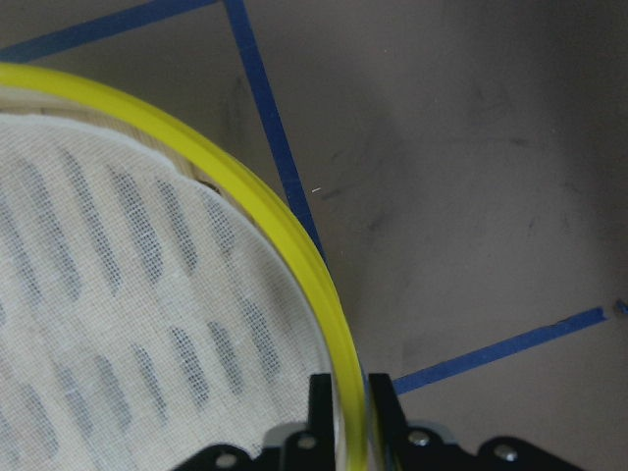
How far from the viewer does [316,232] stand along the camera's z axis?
0.829ft

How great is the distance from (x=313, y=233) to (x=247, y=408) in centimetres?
9.7

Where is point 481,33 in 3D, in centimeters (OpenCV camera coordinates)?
(8.9, -10.9, 24.9)

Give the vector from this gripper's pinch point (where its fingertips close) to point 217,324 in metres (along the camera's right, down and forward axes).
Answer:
(-0.061, -0.015, 0.064)

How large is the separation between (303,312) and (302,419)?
0.05 m

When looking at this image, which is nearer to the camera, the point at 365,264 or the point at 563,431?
the point at 365,264

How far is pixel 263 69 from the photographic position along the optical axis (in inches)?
9.48

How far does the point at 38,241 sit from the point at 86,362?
0.205 feet

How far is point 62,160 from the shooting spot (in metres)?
0.19

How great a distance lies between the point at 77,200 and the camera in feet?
0.68

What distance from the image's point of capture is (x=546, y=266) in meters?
0.27

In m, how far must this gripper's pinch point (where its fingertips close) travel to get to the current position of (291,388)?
0.07

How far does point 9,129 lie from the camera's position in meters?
0.17

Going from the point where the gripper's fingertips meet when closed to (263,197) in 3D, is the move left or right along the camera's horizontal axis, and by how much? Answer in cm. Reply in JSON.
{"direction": "left", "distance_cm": 2.8}

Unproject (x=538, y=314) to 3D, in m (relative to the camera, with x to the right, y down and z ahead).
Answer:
(0.130, 0.049, 0.270)

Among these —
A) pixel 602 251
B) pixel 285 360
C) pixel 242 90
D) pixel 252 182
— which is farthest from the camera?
pixel 602 251

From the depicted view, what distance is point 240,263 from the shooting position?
8.42 inches

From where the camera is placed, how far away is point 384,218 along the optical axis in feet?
0.84

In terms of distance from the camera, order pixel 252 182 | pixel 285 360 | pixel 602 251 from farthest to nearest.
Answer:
1. pixel 602 251
2. pixel 285 360
3. pixel 252 182

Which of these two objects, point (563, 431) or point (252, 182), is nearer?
point (252, 182)

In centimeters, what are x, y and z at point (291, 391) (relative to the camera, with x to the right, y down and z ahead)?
(-1.3, 7.6, 21.8)

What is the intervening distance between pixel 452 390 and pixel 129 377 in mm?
181

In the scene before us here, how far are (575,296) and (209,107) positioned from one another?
0.781 feet

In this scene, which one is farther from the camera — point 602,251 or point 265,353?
point 602,251

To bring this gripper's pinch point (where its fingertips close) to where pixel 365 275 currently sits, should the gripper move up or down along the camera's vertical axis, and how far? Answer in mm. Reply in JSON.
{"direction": "up", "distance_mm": 36}

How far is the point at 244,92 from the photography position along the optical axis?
0.792ft

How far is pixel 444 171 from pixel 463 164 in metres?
0.01
